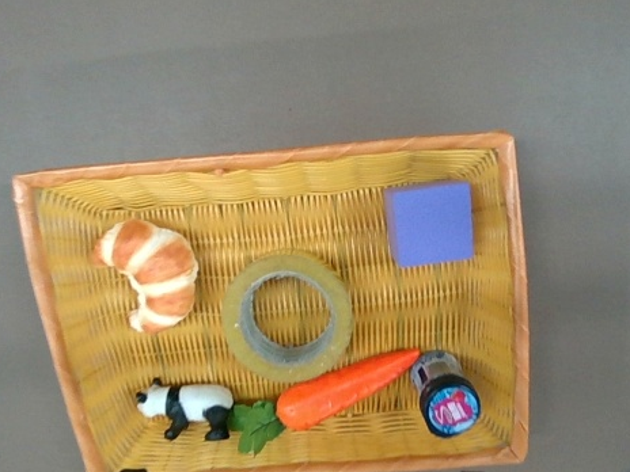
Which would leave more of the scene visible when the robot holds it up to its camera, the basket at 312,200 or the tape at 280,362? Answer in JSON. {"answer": "the tape"}
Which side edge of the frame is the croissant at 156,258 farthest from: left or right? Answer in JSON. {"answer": "right"}
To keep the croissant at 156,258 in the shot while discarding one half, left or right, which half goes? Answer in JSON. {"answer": "right"}
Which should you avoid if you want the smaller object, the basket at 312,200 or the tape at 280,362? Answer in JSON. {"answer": "the basket"}
